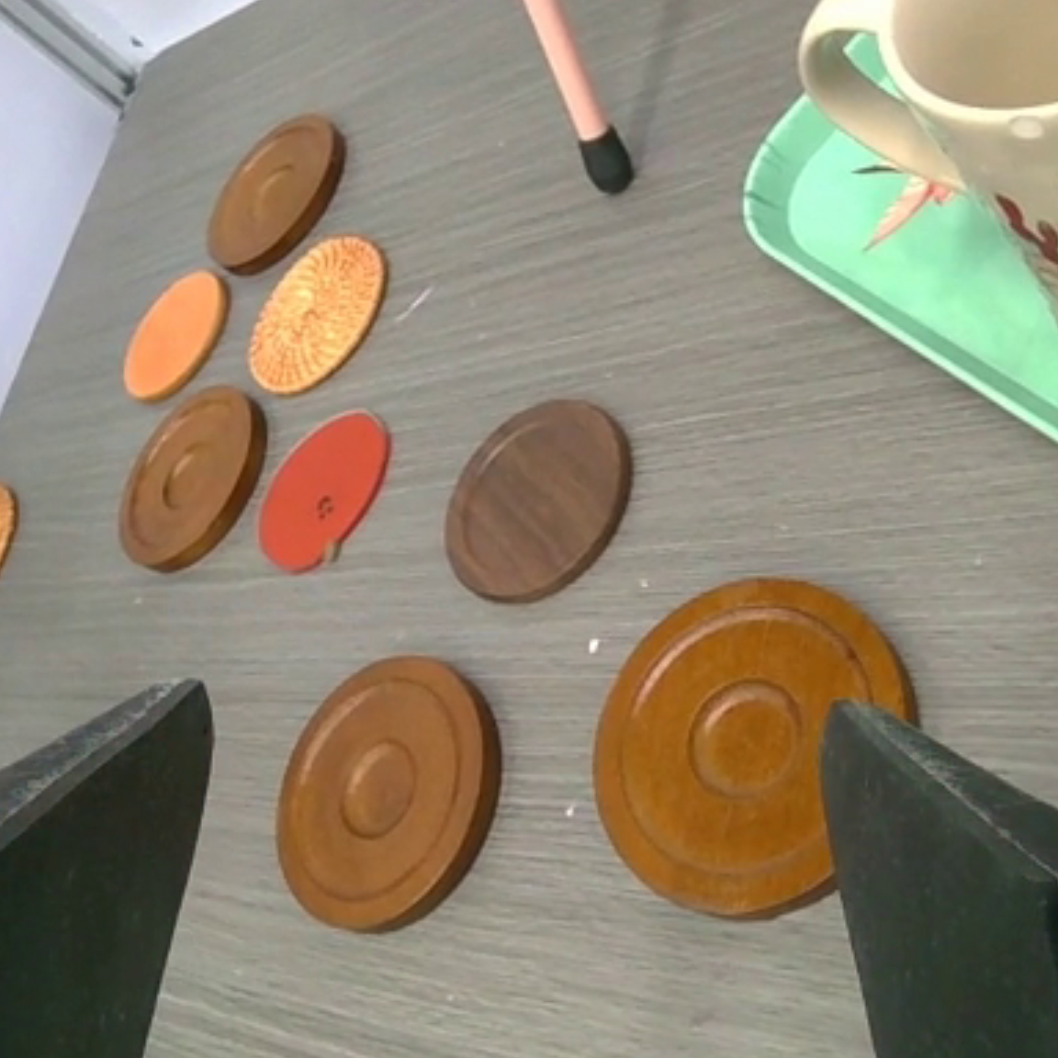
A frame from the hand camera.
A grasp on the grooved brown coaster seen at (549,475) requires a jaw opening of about nine centimetres.
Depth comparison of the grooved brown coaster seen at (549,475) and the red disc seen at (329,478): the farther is the red disc.
